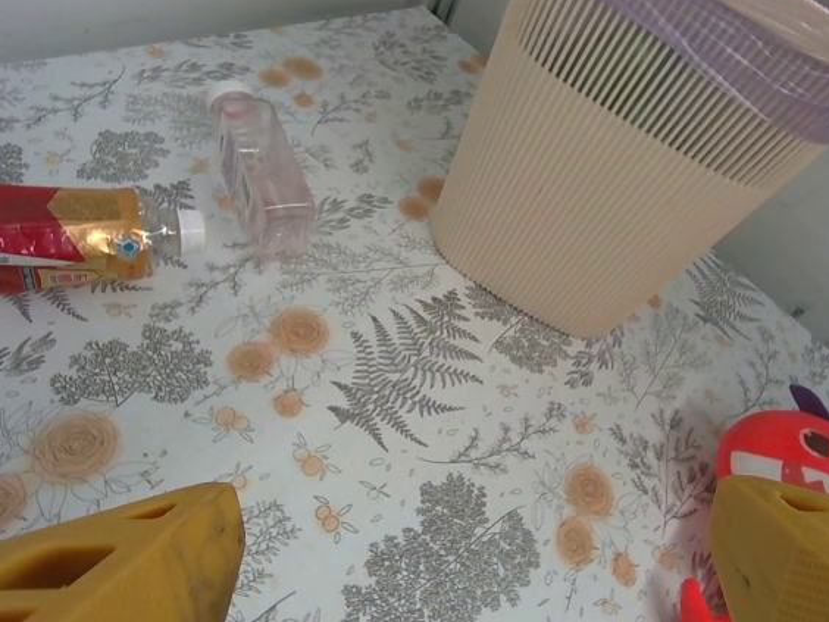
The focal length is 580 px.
The tall cream-beige bin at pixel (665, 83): how far in front of the fingers, along the direction the hand points? Use a full sentence.
Counting only the direction the gripper points, the tall cream-beige bin is ahead of the jaw tips by 0.263 metres.

Calculate the tool-frame translation, excluding approach, that aligns the gripper with the tall cream-beige bin. Use a full sentence.
You point straight at the tall cream-beige bin after moving 0.104 metres to the right and 0.041 metres up.

depth of the bottle at pixel (262, 175)
Use a full sentence.
Measured from the camera, the bottle at pixel (262, 175) is 0.401 metres away.

Estimate how far the bottle at pixel (262, 175) sits to the left or right of the gripper tips. Use a full sentence.
To be in line with the bottle at pixel (262, 175), the fingertips should slide 0.146 metres to the left.

